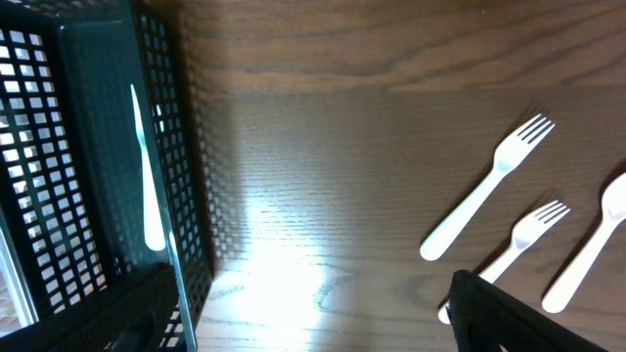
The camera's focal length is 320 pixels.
Prompt: Is the gap between the gripper fingertips and the spoon at (561, 291) larger than 30 inches, measured in a straight line? (Y/N)
Response: N

Prompt: right or left: to end up in the horizontal centre of the frame, which way does the black basket at (85, 48) move?
Response: right

Prompt: In the photo, compared with the spoon at (561, 291), is the black basket at (85, 48) down or up?
Response: up

